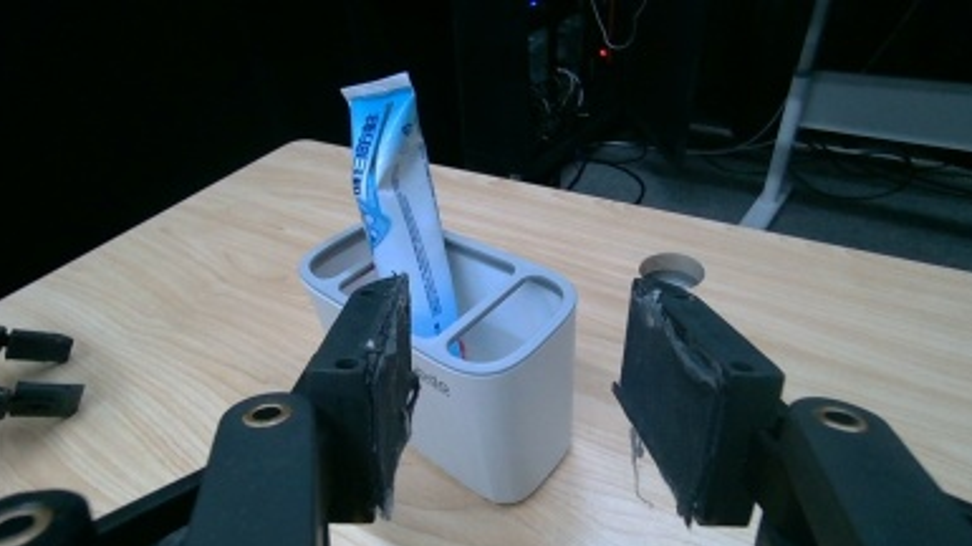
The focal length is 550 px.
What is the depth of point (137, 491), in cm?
33.9
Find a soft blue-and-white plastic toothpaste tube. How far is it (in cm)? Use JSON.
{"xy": [390, 165], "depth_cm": 26.2}
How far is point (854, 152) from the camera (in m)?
1.77
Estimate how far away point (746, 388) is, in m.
0.07
